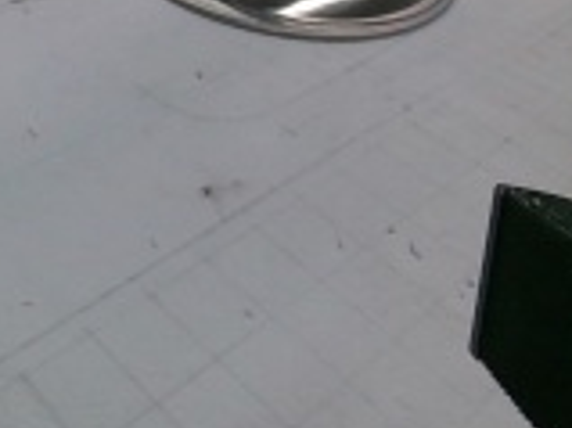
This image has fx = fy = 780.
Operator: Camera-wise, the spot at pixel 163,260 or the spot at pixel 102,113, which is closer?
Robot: The spot at pixel 163,260
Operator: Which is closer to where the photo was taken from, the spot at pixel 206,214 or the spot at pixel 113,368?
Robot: The spot at pixel 113,368
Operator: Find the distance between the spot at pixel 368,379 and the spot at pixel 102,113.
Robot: Roughly 11.5 centimeters
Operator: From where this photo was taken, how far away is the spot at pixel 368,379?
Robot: Roughly 19.4 centimeters
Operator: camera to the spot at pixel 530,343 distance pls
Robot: Roughly 10.5 centimeters
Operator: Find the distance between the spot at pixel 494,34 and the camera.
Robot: Roughly 32.8 centimeters
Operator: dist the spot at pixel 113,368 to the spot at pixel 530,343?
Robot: Roughly 10.2 centimeters
